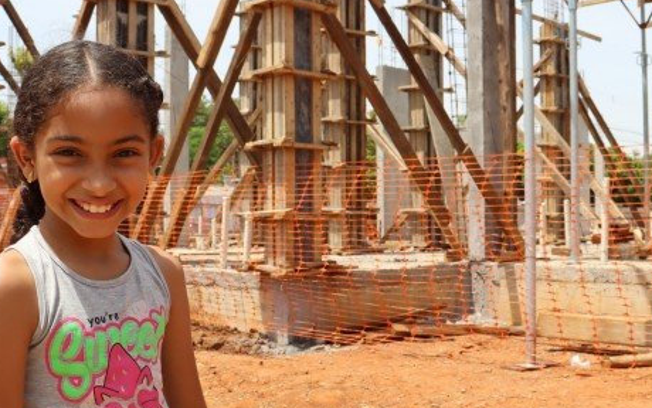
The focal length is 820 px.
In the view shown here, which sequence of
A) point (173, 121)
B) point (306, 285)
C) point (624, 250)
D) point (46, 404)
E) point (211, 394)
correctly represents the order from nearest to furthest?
point (46, 404)
point (211, 394)
point (306, 285)
point (624, 250)
point (173, 121)

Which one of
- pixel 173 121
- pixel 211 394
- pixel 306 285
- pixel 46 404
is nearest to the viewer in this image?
pixel 46 404

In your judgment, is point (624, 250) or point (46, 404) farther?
point (624, 250)

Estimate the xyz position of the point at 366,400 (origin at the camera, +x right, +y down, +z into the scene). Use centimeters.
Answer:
(33, 163, 680)

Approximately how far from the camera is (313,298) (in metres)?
9.88

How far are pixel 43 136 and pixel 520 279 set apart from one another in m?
9.06

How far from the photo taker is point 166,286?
1.88 metres

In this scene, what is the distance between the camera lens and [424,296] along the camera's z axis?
11.2 meters

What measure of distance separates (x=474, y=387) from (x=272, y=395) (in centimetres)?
177

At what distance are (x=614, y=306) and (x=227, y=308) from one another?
472 centimetres

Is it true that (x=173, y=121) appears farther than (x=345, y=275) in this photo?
Yes

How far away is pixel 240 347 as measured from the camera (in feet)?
31.3

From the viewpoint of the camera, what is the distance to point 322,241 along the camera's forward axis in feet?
33.1

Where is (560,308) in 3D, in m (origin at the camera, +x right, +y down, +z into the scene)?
(2.87, 1.28, 10.11)

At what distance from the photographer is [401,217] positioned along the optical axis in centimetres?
1600

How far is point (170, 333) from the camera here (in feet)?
6.22

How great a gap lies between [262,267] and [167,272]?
26.1 feet

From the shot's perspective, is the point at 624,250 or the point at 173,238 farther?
the point at 624,250

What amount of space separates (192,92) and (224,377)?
487 centimetres

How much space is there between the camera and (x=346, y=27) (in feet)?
51.3

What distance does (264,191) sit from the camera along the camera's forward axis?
10.1 metres

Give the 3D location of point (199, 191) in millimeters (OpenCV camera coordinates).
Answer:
(-1737, -164, 11185)

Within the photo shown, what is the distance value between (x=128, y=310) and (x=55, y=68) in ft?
1.74
